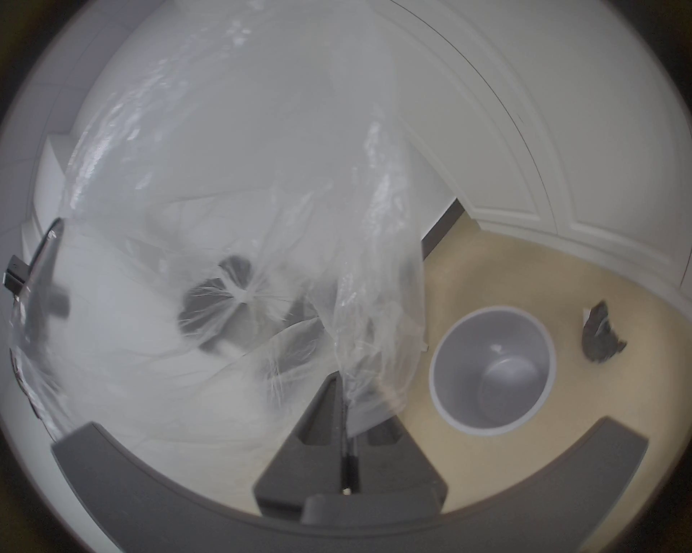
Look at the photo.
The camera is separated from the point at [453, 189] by 24.6 inches.
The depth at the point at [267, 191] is 29.8 inches.
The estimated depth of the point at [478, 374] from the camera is 15.5 inches.
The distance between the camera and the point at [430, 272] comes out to 34.1 inches.
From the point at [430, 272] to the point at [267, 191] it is 33.9 inches.
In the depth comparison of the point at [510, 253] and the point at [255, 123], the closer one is the point at [510, 253].
